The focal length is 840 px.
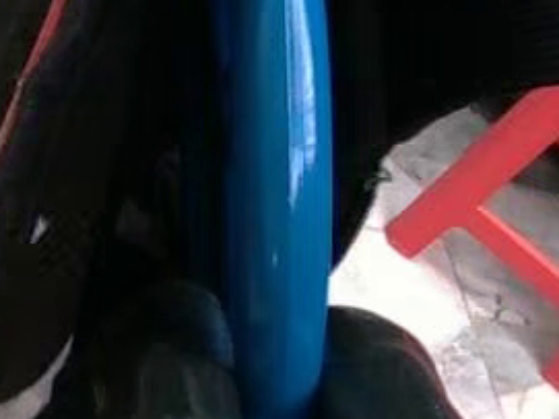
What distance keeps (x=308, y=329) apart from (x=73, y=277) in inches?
1.04

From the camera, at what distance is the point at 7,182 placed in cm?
7.9

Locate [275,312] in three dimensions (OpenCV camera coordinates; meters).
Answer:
(0.000, 0.009, 0.075)

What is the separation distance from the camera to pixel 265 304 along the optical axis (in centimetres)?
7.5

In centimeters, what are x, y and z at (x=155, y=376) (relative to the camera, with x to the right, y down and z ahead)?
(-1.0, 1.4, 6.9)

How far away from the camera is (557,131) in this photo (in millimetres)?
1003

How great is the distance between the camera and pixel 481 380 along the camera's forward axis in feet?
3.602

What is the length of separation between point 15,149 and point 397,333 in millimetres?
42

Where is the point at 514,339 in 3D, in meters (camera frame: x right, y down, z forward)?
(0.316, 0.178, 1.169)

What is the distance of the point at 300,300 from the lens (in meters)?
0.076

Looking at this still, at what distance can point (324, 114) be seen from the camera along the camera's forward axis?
0.082m

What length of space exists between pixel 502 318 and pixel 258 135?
1.159 metres

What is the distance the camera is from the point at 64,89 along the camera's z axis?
83 mm

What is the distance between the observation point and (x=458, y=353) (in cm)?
111.0

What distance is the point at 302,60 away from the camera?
0.266 feet
